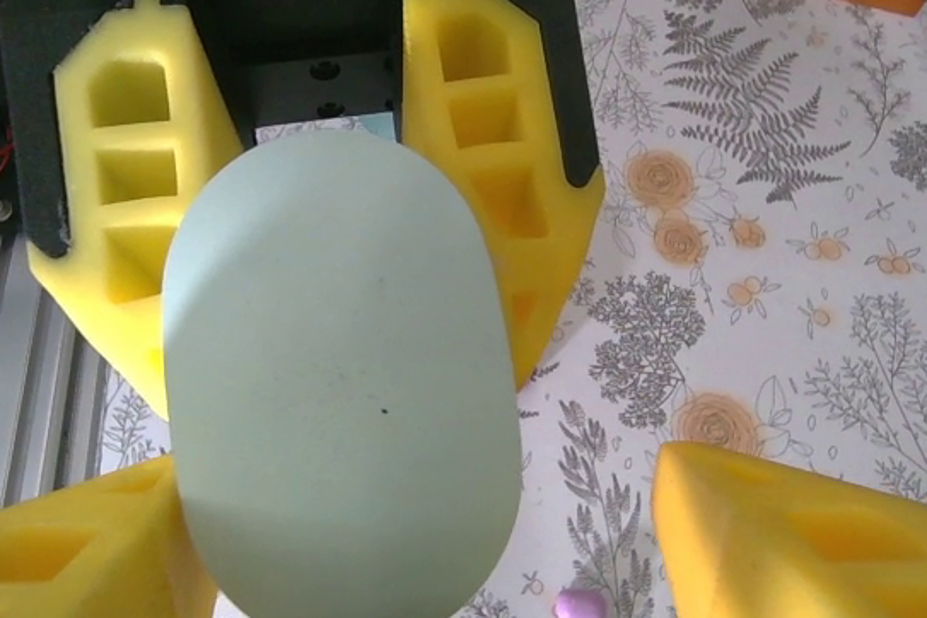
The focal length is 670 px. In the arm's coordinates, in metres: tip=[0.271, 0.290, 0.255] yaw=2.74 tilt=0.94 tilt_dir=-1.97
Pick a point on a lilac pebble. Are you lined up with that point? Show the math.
Lilac pebble: at (579, 608)
Where the gripper would land if lowered straight down: (443, 478)
Error right in the image ≈ 0.057 m
Error up in the image ≈ -0.021 m
Image right, in the arm's axes = (cos(yaw), sin(yaw)) = (cos(2.74), sin(2.74)) = (-0.920, 0.391)
Image up, in the arm's axes = (-sin(yaw), cos(yaw)) = (-0.391, -0.920)
Move = error right × image right + error up × image up = 0.057 × (-0.920, 0.391) + (-0.021) × (-0.391, -0.920) = (-0.044, 0.042) m
Goal = tip + move = (0.271, 0.290) + (-0.044, 0.042) = (0.227, 0.332) m
Distance to move = √((-0.044)² + 0.042²) = 0.061 m
Lined up (within 0.02 m)? 0.061 ≥ 0.02, so no
